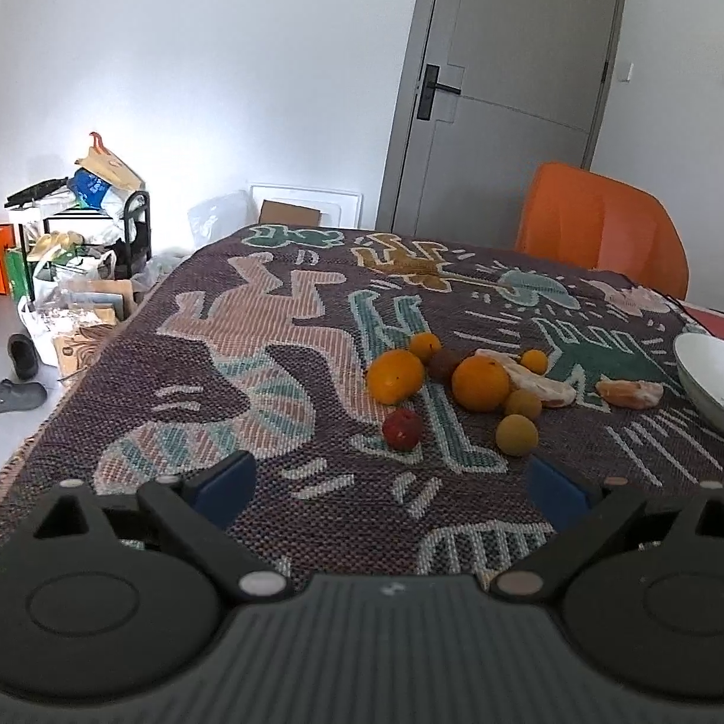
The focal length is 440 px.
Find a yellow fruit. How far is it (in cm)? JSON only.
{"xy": [395, 375], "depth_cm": 28.4}
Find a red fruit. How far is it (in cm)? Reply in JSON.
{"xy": [402, 426], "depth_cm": 25.7}
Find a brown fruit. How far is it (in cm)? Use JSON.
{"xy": [523, 403], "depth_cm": 29.5}
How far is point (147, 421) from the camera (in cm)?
23.6
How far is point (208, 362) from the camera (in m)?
0.300
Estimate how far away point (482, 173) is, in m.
1.723
